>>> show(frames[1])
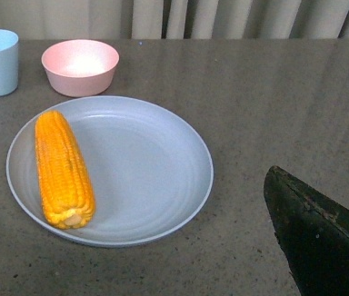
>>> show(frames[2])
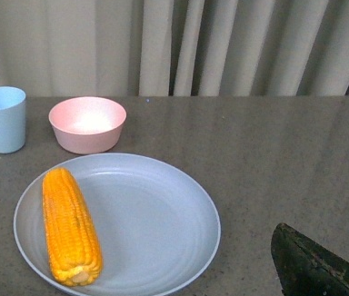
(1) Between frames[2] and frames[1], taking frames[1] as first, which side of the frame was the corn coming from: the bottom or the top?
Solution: the top
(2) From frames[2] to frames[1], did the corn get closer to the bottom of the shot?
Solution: no
